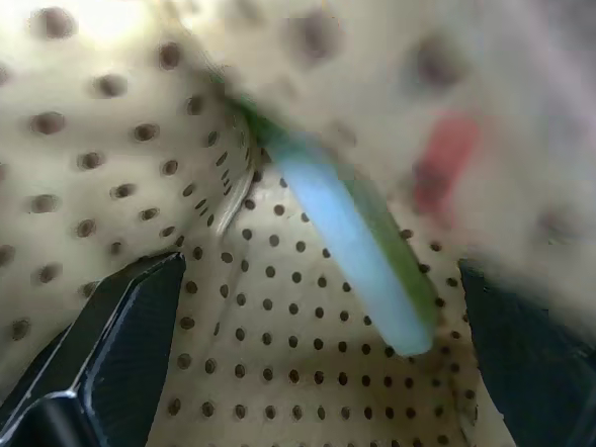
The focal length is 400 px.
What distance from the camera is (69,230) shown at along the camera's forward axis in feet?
0.253

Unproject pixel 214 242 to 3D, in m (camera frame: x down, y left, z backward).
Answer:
(0.006, 0.025, -0.116)

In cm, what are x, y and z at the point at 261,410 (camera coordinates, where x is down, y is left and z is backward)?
(5.3, 1.0, -11.2)

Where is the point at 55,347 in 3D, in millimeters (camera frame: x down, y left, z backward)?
(20, 39, -62)

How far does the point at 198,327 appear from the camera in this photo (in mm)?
109

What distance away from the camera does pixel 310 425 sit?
121mm

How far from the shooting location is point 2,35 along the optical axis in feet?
0.193

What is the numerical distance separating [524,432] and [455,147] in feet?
0.179

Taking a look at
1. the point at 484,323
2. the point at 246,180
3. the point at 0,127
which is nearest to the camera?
the point at 0,127

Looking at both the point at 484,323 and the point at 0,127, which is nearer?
the point at 0,127

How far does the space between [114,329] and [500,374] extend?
75 mm

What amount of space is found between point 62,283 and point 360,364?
0.087 m

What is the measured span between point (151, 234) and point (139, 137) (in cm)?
2.4

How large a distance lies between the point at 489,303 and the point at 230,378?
0.230ft

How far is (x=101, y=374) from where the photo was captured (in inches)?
2.36

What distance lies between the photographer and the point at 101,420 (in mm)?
59

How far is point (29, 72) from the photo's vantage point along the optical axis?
62 millimetres

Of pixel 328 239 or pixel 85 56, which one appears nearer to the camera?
pixel 85 56

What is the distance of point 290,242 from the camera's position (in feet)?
0.409

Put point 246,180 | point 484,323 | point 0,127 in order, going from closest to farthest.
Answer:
point 0,127 < point 484,323 < point 246,180

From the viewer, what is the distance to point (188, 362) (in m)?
0.107

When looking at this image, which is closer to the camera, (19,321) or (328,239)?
(19,321)

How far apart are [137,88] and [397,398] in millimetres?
115
